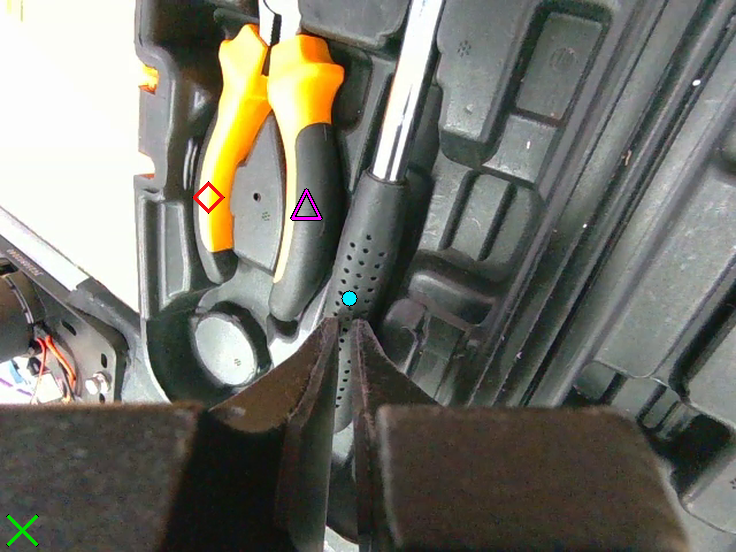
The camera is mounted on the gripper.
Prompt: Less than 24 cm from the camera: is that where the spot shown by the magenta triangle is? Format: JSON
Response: {"estimate": true}

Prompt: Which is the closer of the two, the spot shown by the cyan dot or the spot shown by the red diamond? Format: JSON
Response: {"estimate": "spot shown by the cyan dot"}

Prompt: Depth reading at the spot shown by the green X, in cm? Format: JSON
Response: {"estimate_cm": 2.9}

